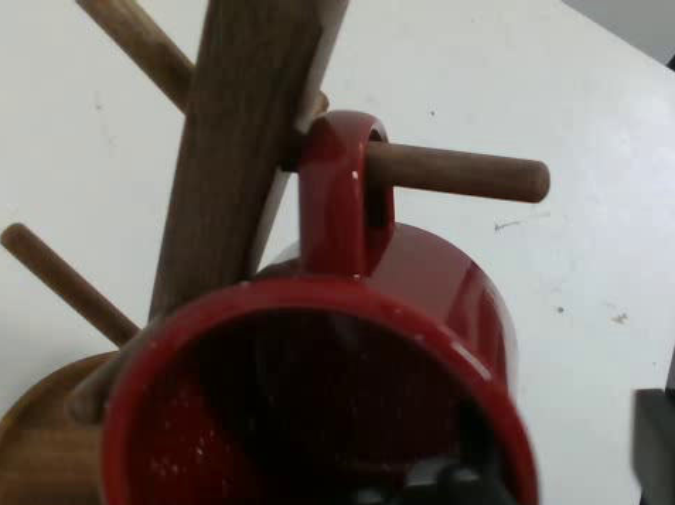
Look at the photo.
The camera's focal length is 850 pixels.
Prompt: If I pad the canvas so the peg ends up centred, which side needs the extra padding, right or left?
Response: right

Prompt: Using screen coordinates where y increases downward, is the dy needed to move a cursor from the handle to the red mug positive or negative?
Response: positive

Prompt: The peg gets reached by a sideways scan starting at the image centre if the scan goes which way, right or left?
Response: right

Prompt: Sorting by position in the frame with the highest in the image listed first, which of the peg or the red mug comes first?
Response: the peg

